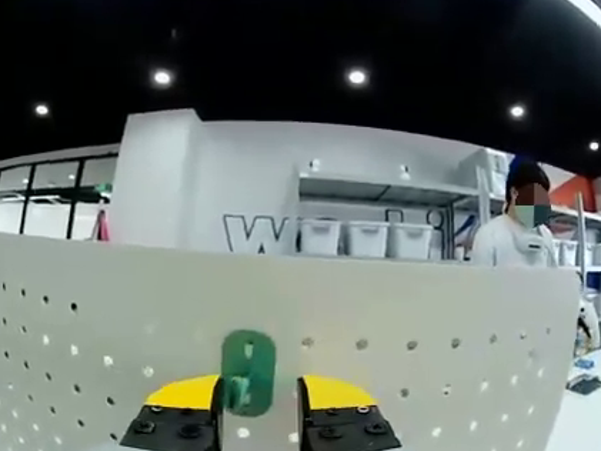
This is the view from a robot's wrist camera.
When the spot at (42, 109) and the white pegboard at (56, 313) are compared by camera distance, the farther is the spot at (42, 109).
Of the green hook at (249, 373) and the spot at (269, 183), the shallower in depth is the green hook at (249, 373).
The spot at (451, 194) lies at roughly 227cm from the camera.
The spot at (294, 147) sits 277cm from the camera.
From the viewpoint of this photo, the spot at (226, 344) is 13cm away.
